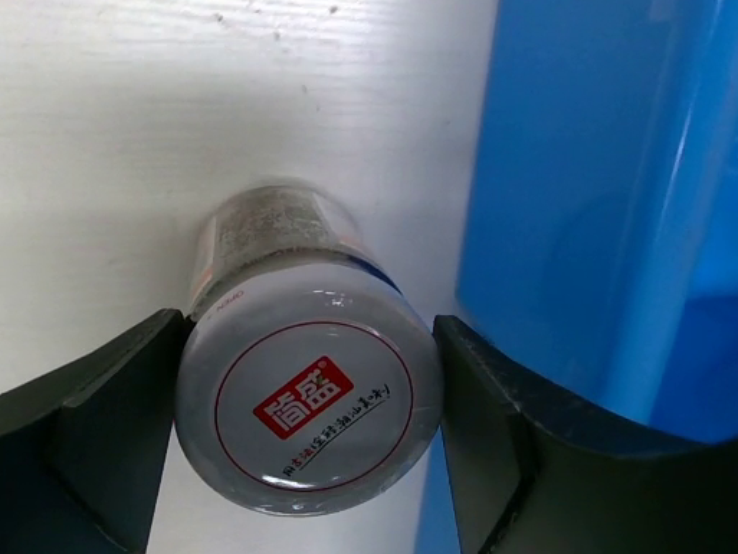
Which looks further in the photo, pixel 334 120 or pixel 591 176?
pixel 334 120

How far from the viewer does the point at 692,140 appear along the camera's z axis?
10.2 centimetres

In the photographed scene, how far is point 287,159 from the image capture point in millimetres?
195

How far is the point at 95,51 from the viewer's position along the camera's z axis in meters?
0.169

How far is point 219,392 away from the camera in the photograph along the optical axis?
4.52 inches

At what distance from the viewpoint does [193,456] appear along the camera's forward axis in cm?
12.1

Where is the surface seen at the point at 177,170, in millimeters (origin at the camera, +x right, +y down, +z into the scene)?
(-66, -37, 189)

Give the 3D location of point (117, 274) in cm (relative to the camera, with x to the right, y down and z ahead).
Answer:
(-9.1, -0.1, 19.7)

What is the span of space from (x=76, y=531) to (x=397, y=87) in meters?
0.162

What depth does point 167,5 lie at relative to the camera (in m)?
0.169

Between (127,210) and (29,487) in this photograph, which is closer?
(29,487)

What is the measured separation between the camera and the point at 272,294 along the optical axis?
114 mm

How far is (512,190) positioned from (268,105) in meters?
0.085

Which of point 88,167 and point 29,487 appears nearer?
point 29,487

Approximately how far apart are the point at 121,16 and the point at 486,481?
0.165m

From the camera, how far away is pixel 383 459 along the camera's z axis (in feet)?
0.420

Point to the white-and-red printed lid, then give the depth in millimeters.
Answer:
(307, 409), 120 millimeters

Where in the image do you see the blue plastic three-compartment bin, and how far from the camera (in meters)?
[599,171], 0.127 meters

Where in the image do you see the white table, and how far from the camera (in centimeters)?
(97,128), 17.7 centimeters
